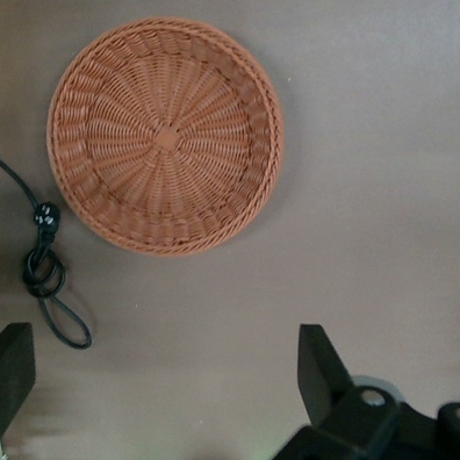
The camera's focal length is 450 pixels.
Euclidean distance, fingertips → the reddish-brown wicker basket at pixel <166, 135> (cm)? Answer in a sentence. Answer: The distance separating the reddish-brown wicker basket at pixel <166, 135> from the fingertips is 44.6 cm.
